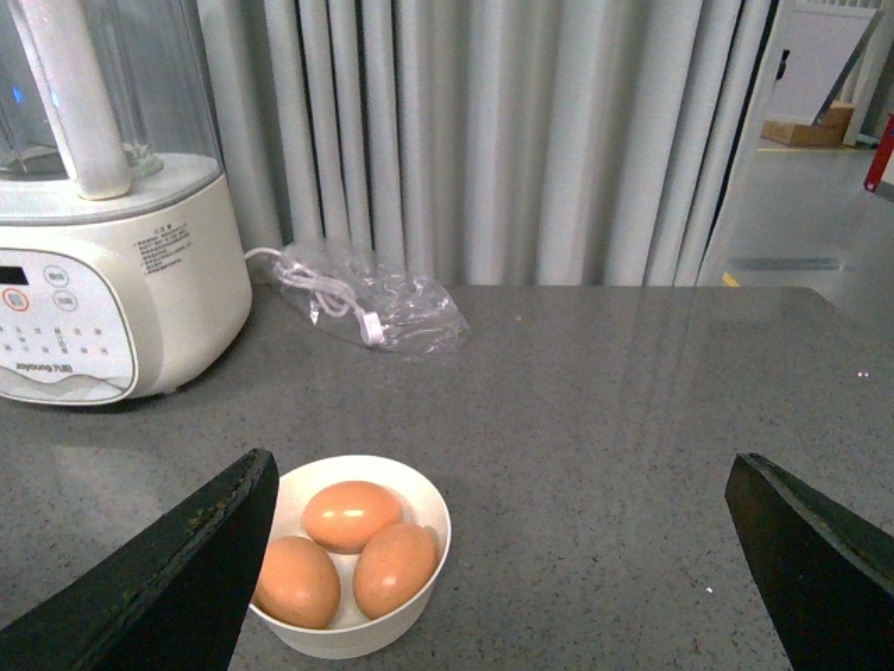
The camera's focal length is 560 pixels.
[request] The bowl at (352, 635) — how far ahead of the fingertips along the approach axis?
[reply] 79 mm
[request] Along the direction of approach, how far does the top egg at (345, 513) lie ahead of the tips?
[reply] 153 mm
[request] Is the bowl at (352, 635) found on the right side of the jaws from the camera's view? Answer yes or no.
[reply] no
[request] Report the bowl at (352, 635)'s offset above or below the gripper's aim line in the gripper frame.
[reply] 178 mm down
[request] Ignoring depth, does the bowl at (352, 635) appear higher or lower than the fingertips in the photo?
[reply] lower
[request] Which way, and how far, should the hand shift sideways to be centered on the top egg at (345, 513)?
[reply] 68 mm to the left
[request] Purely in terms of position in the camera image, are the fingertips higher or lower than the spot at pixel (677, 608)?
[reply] higher
